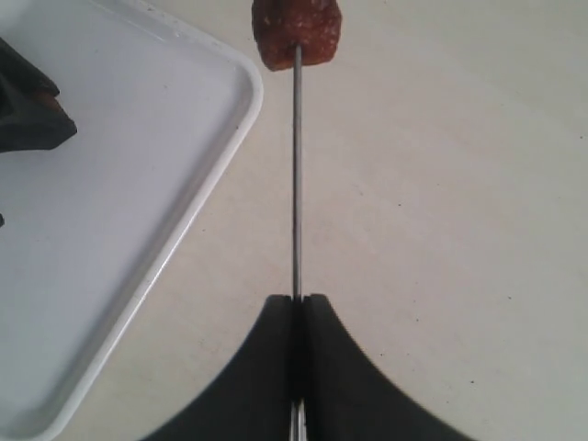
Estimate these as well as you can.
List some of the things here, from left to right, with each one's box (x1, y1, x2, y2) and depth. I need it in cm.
white plastic tray: [0, 0, 263, 440], 27.8 cm
reddish-brown meat piece: [253, 0, 342, 71], 11.5 cm

